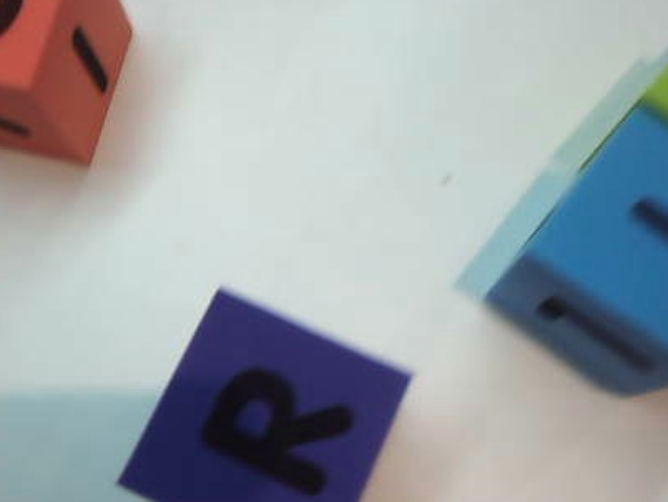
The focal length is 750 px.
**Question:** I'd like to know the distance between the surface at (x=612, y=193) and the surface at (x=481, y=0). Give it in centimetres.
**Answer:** 10.3 cm

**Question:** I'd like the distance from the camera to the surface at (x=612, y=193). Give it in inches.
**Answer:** 7.4 in

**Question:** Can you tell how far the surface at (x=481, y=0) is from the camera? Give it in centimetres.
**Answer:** 26.1 cm

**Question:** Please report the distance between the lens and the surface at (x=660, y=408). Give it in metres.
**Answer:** 0.221 m

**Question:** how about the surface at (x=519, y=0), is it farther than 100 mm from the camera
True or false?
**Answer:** true

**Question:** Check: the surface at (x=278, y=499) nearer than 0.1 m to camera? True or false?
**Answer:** false

